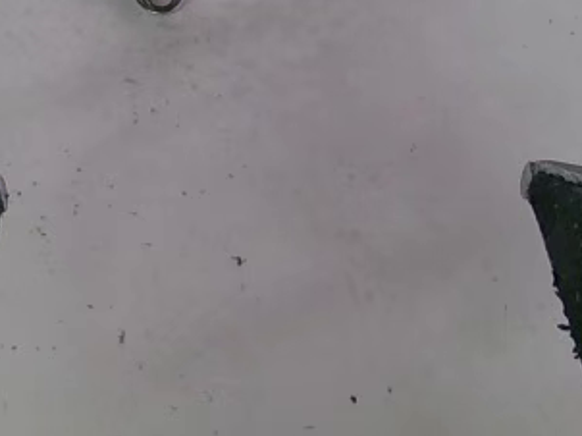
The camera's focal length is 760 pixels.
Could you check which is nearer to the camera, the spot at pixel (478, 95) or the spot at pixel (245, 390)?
the spot at pixel (245, 390)
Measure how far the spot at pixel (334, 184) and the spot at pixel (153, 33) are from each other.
about 61 mm
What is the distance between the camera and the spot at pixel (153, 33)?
about 192 mm
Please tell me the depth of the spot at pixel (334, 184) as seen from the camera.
about 185 mm
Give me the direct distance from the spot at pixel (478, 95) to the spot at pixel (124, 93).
about 89 mm
